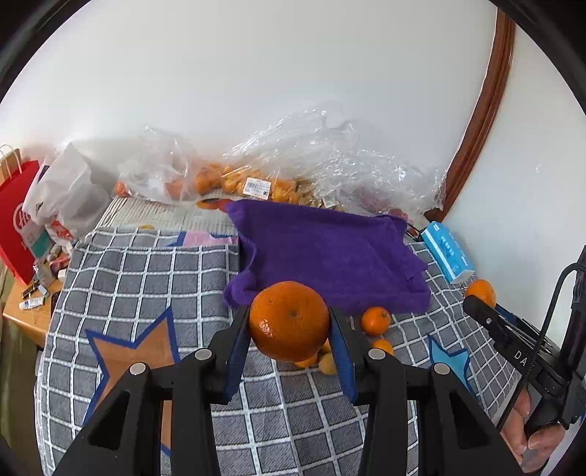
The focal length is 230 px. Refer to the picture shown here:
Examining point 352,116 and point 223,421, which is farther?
point 352,116

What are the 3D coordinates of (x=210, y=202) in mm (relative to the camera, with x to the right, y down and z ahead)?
(-155, -103, 418)

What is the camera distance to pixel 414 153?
0.543 m

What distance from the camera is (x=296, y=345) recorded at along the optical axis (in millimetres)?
92

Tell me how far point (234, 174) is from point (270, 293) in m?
0.401

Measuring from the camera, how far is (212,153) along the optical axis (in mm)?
466

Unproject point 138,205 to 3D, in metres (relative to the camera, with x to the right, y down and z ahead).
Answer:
(-0.297, -0.096, 0.364)

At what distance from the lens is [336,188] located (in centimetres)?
45.5

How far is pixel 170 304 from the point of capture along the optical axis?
25.4 cm

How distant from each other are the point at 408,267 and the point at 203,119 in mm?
528

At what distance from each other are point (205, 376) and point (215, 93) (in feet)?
1.661

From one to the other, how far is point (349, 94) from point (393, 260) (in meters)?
0.391

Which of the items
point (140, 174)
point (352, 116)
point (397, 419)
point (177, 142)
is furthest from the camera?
point (352, 116)

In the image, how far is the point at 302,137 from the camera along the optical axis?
425 mm

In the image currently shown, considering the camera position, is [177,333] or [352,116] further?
[352,116]

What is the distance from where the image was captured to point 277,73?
36.1 centimetres

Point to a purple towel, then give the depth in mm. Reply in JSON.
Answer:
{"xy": [326, 252], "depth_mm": 393}

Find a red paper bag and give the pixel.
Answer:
(17, 219)

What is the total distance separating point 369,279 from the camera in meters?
0.368
